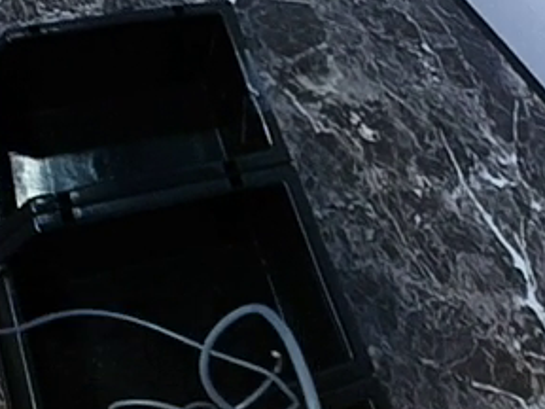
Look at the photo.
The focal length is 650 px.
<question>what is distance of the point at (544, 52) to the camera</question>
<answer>Around 21.1in.</answer>
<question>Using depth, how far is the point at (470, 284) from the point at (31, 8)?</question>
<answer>approx 14.9in</answer>
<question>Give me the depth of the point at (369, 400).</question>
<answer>The camera is 11.8in from the point at (369, 400).</answer>
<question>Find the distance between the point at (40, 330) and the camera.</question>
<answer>About 14.0in.</answer>
